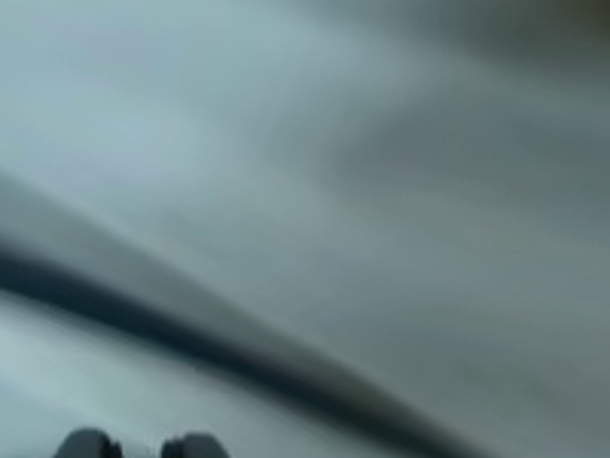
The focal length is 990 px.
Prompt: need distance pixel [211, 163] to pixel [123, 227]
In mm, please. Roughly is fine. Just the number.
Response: 21

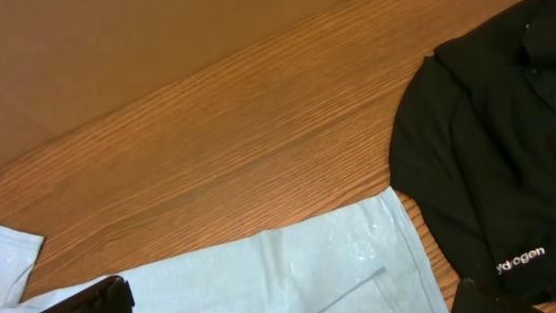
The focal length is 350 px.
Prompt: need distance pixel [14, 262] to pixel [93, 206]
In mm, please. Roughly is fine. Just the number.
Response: 100

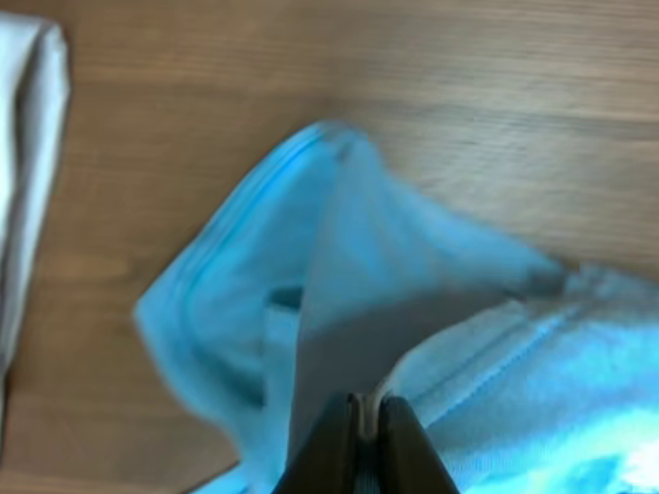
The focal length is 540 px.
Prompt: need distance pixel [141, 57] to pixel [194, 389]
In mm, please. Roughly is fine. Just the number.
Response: 166

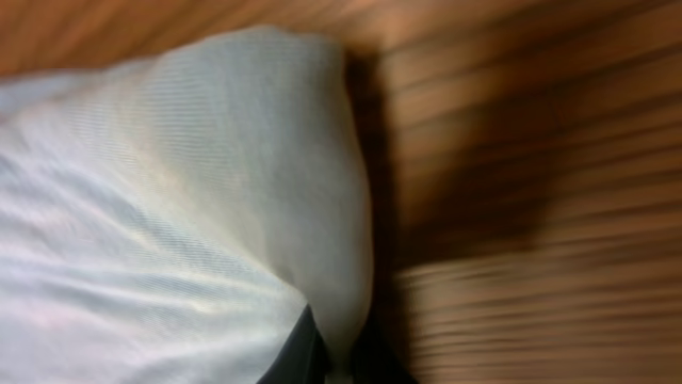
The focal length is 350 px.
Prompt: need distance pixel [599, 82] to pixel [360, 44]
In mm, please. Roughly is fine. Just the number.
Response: 50

